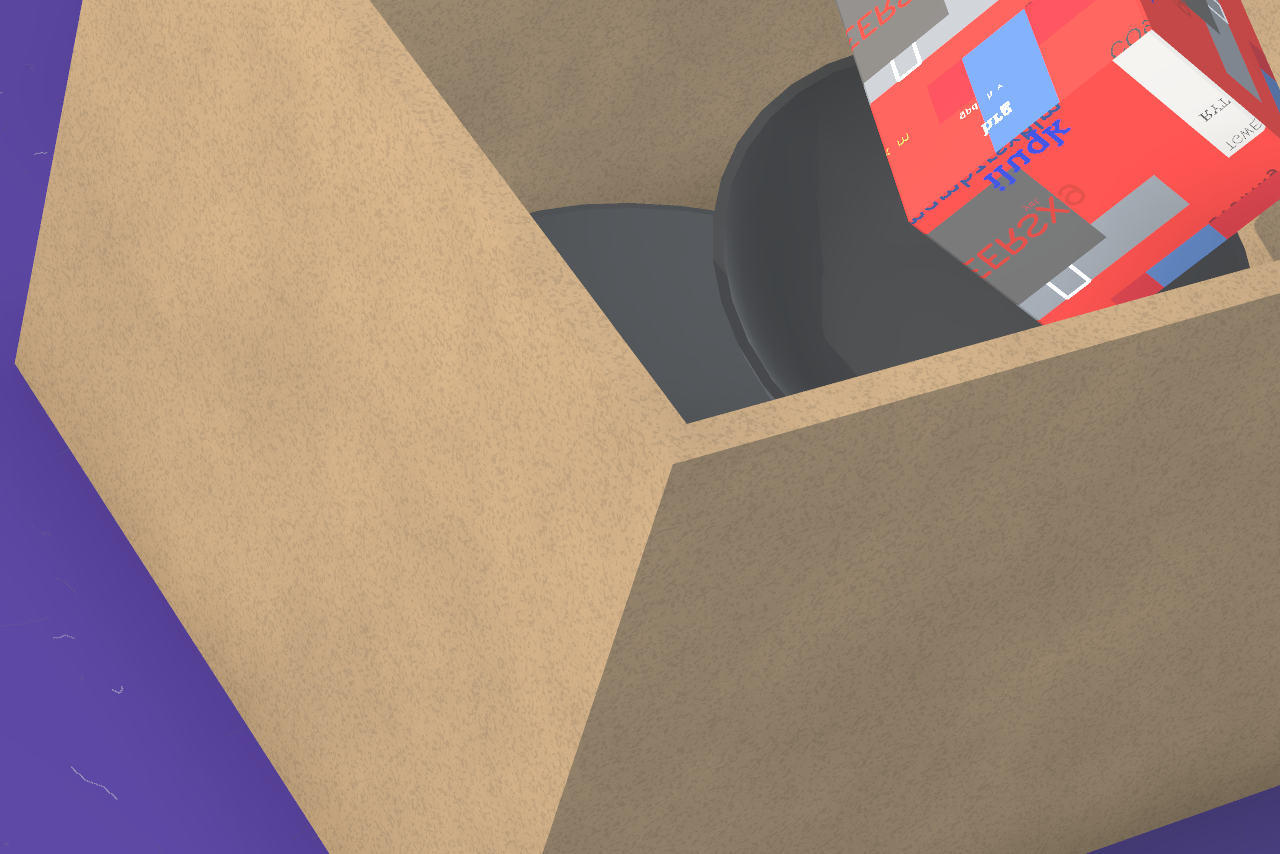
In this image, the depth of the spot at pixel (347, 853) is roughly 1.16 metres.
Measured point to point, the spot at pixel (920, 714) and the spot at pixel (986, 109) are 0.15 metres apart.
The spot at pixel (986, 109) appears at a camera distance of 1.09 metres.
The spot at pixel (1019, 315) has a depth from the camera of 1.22 metres.
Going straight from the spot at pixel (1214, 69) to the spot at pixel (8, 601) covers 0.35 metres.
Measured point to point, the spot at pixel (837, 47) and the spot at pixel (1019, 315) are 0.17 metres apart.
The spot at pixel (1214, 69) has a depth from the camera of 1.09 metres.
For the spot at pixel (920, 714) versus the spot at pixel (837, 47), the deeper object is the spot at pixel (837, 47).
